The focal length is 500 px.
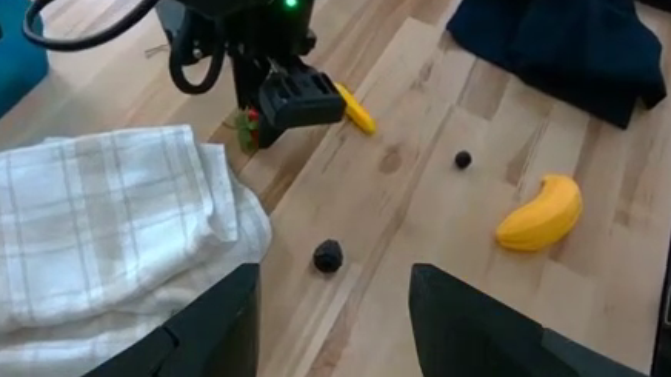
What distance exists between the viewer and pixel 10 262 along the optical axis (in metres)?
0.334

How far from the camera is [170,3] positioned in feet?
1.084

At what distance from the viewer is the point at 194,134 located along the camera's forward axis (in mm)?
450

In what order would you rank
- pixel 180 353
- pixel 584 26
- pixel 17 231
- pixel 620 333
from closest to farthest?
pixel 180 353 < pixel 17 231 < pixel 620 333 < pixel 584 26

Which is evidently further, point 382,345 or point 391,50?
point 391,50

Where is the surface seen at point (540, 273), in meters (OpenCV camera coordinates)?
(0.171, 0.071, 0.427)

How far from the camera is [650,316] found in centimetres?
42.0

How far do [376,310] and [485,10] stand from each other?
39.5cm

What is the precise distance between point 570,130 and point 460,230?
7.16 inches

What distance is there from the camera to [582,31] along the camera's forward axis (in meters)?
0.528

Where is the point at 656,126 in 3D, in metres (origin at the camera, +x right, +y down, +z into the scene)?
(0.334, -0.064, 0.545)

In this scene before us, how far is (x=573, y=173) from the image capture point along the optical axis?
49.3cm

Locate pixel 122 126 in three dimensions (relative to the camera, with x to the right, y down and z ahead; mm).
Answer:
(-195, -56, 442)

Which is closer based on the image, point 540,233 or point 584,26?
point 540,233

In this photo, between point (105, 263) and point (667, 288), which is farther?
point (667, 288)

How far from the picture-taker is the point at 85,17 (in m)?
0.510

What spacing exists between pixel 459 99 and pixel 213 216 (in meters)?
0.292

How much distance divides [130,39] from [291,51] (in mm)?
227

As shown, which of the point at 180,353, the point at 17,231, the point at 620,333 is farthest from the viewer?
the point at 620,333

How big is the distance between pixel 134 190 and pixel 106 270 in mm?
68

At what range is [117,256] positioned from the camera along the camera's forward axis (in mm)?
356

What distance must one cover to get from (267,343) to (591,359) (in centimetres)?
31.6

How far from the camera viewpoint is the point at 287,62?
371 millimetres
